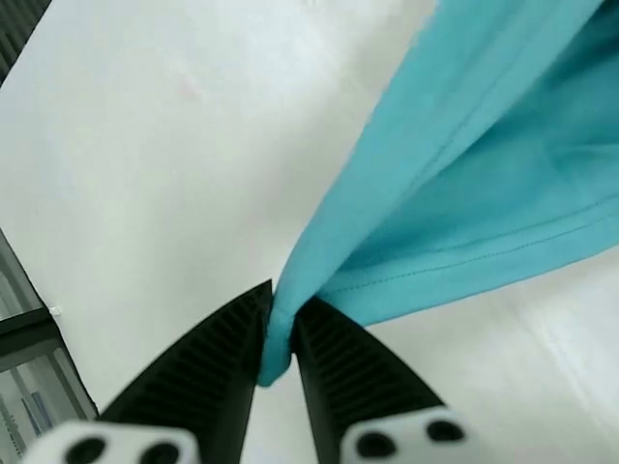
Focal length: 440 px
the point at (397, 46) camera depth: 10 in
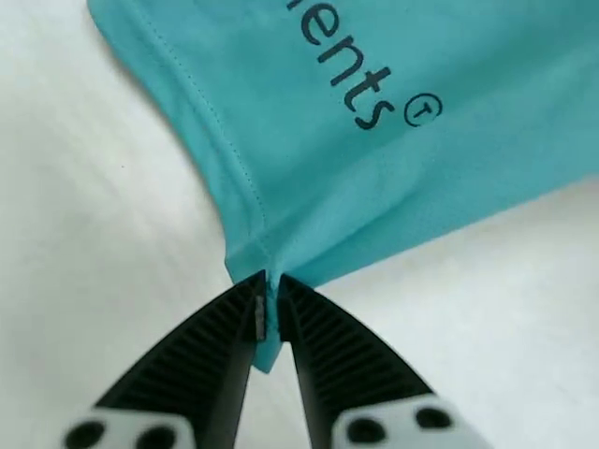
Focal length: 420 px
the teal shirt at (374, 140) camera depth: 6 in
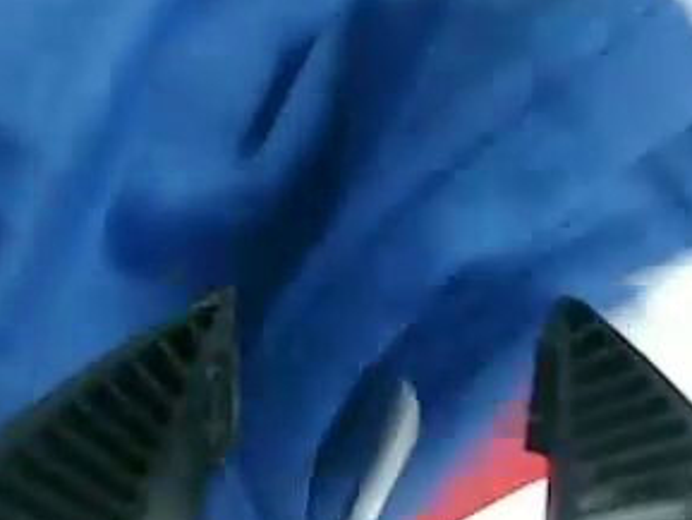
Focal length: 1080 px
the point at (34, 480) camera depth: 4 in
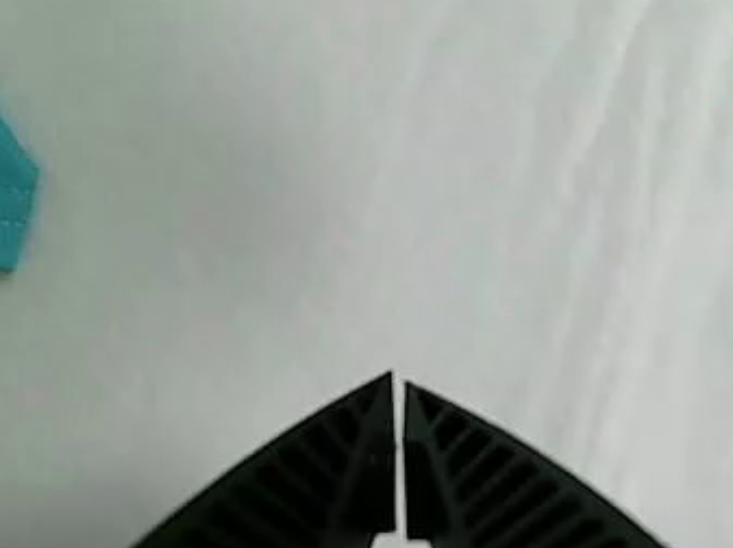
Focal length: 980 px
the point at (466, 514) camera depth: 4 in
